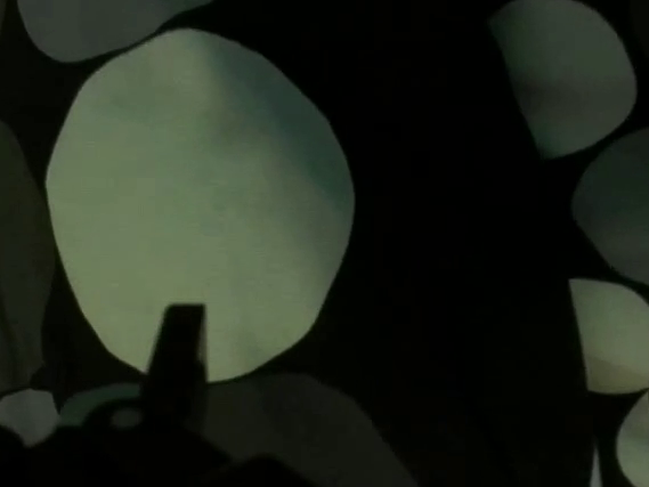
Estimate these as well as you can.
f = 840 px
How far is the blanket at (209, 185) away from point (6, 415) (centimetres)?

15.3 cm

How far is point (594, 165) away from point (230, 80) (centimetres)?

11.3 cm

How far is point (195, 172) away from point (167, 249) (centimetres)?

2.8 cm

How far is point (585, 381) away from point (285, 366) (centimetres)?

9.1 cm

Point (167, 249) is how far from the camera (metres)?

0.273 m

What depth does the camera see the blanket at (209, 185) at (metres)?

0.265 m

